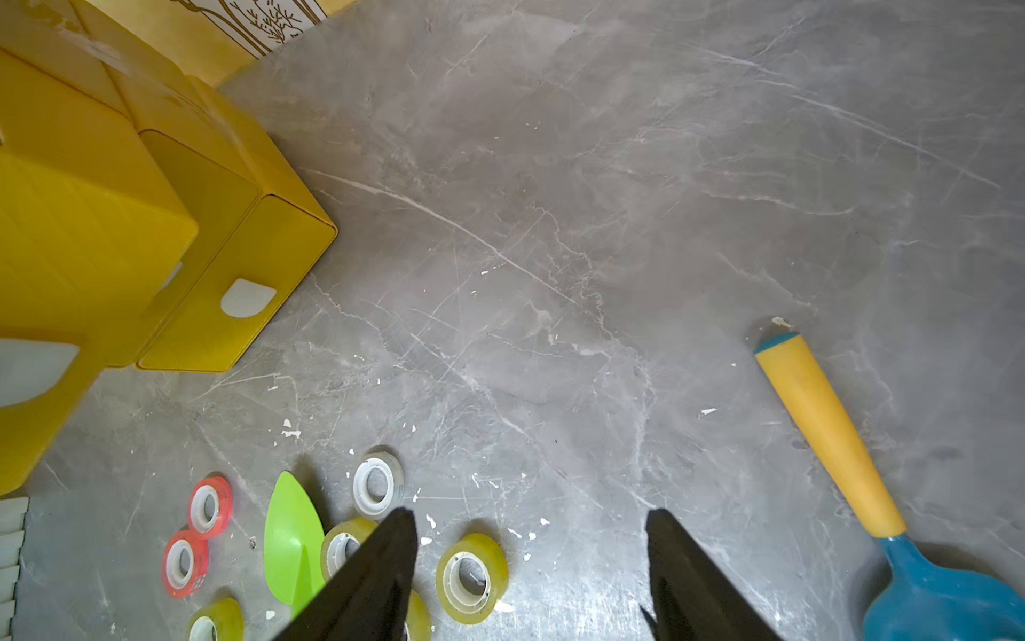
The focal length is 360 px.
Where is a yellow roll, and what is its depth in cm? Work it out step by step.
Pixel: (467, 606)
Opposite edges: (441, 558), (500, 598)
Span in pixels = √((500 - 441)² + (598 - 558)²) = 71 px
True span ≈ 4.7 cm
Distance from the camera = focal length × true span / span in pixels = 360 × 4.7 / 71 = 23.8 cm
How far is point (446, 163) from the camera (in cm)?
33.1
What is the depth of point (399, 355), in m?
0.31
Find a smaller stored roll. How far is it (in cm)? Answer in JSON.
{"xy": [347, 535], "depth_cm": 28.6}
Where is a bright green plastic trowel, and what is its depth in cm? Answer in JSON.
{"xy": [293, 530], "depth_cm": 31.1}
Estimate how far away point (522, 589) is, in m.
0.25
